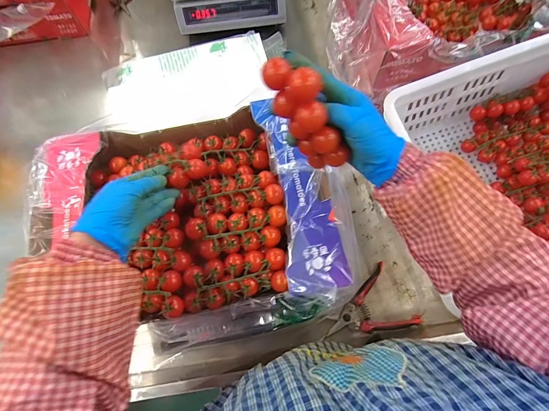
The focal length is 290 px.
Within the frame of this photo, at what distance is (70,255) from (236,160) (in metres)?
0.266

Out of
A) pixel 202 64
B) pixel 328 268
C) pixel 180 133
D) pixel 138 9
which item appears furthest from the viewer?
pixel 138 9

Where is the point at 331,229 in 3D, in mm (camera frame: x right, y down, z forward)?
(75, 32, 386)

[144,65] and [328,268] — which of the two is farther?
[144,65]

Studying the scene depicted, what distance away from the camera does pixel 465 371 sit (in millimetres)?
227

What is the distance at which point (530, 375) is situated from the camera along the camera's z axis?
222 mm

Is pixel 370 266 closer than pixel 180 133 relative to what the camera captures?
No

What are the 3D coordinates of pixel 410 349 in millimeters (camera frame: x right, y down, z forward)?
(127, 134, 271)

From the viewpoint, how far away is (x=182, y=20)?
78.1cm

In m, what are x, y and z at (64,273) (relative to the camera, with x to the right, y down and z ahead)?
(-0.168, 0.054, 0.233)

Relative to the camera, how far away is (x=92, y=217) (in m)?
0.277

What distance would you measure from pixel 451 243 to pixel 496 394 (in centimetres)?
12.0

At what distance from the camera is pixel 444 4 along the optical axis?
0.641 m

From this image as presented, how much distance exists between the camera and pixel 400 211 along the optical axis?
0.970 ft

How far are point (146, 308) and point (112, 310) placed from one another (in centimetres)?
11.8

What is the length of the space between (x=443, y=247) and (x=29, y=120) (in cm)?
98.5

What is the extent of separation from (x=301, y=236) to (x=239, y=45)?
0.591m

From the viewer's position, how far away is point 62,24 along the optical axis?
32.17 inches

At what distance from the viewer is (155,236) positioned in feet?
1.293

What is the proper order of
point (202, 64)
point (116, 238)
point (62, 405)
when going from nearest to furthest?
point (62, 405), point (116, 238), point (202, 64)

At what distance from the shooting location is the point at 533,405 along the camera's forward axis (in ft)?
0.615

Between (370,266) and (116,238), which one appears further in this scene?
(370,266)

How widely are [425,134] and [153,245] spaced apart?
23.76 inches
